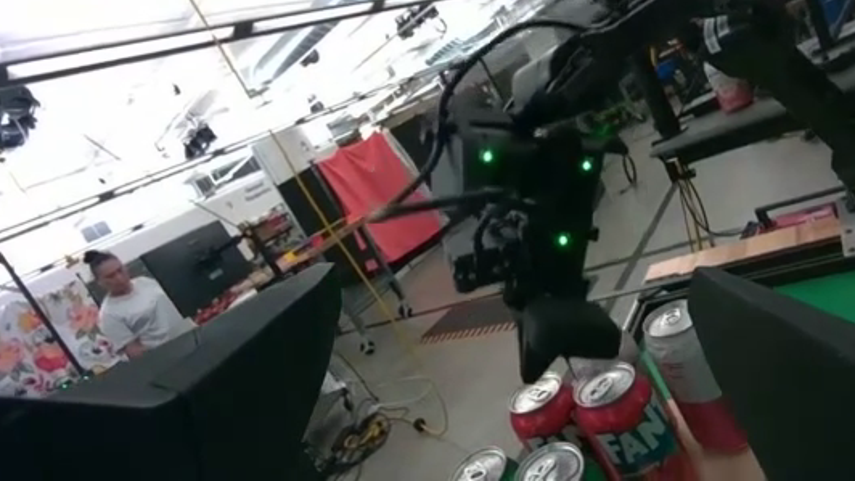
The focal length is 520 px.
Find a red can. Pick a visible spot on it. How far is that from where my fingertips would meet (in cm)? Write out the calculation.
Where the fingertips would meet: pixel (517, 287), depth: about 11.0 cm
Red can: pixel (669, 338), depth: about 43.6 cm
Ahead = object depth - fingertip depth = 43.6 - 11.0 = 32.6 cm
Right of the fingertips: about 15.8 cm
Down from the fingertips: about 10.1 cm
Straight-line distance = sqrt(ahead^2 + right^2 + down^2) = sqrt(32.6^2 + 15.8^2 + 10.1^2) = 37.6 cm
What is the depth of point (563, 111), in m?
0.377
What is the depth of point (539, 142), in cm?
38.2
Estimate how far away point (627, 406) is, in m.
0.396
